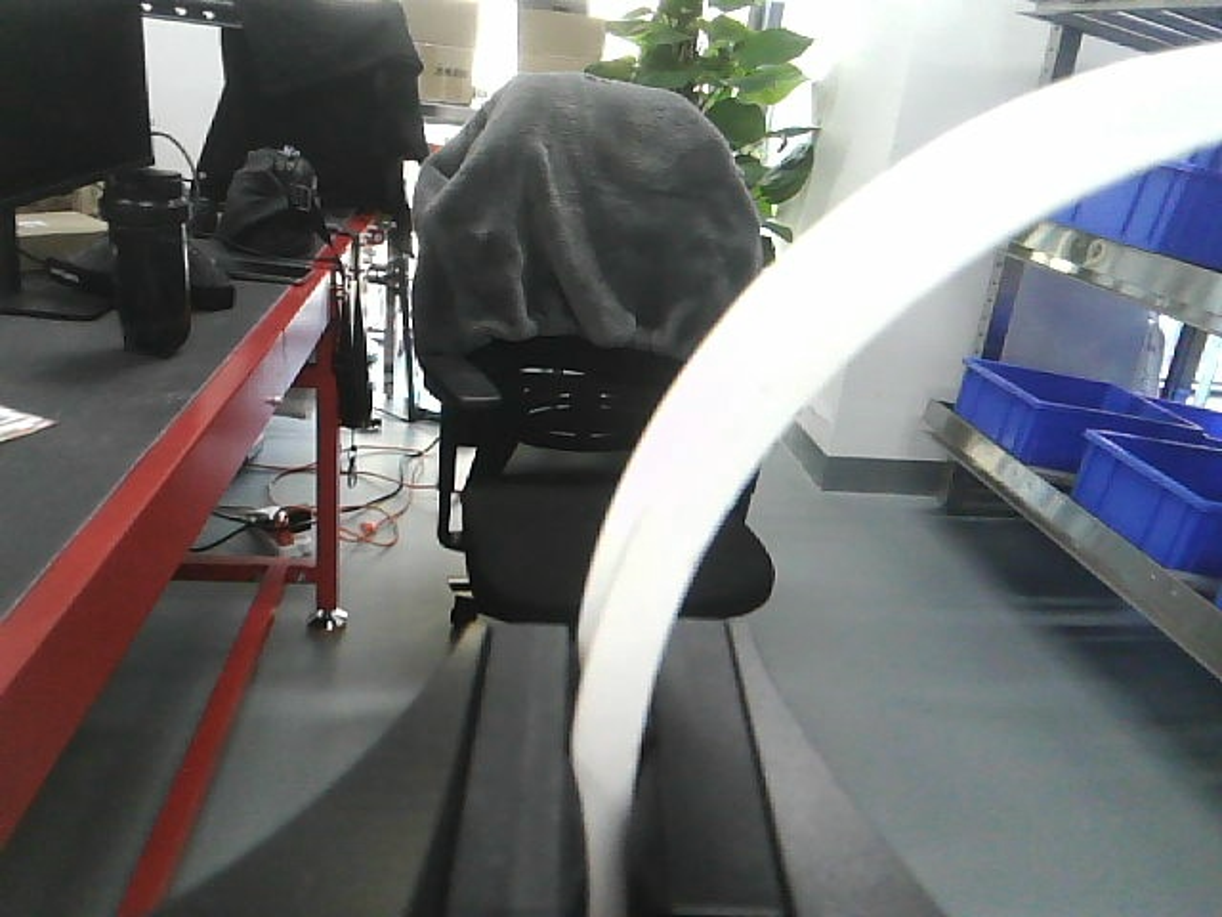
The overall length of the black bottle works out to 0.213 meters.
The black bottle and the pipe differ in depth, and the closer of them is the pipe.
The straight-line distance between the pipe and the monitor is 1.366 meters.
